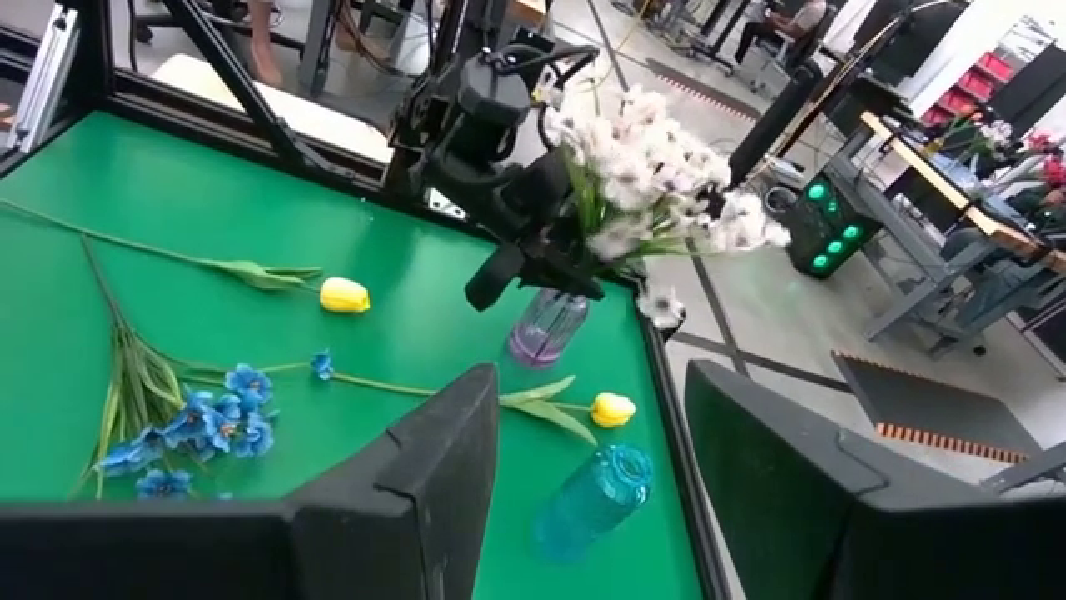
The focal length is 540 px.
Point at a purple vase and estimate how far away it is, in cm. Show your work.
Position in the image: (547, 325)
Edges: (523, 310), (568, 341)
Size in pixels = √((568 - 523)² + (341 - 310)²) = 55 px
Actual size ≈ 6.1 cm
Distance from the camera = focal length × actual size / size in pixels = 540 × 6.1 / 55 = 59.9 cm
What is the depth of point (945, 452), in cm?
253.5
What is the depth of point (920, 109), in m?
3.594
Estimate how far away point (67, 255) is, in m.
0.486
